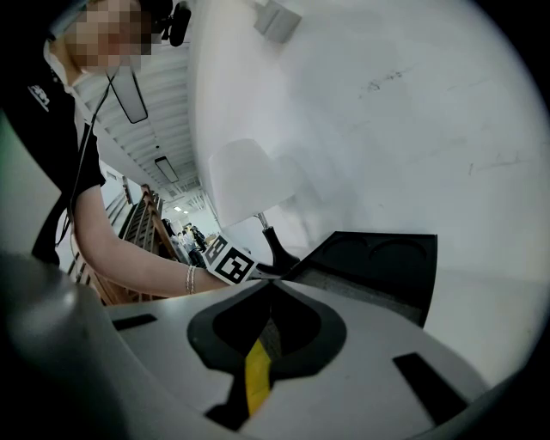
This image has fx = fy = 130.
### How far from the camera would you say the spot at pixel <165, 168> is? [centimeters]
about 198.4 cm

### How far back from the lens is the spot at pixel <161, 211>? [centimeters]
about 306.4 cm

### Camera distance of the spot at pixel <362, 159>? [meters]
about 0.191 m

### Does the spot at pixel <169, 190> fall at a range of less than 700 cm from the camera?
yep

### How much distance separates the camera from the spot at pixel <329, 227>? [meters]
about 0.330 m

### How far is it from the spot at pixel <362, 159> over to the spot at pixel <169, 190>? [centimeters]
about 507.0 cm

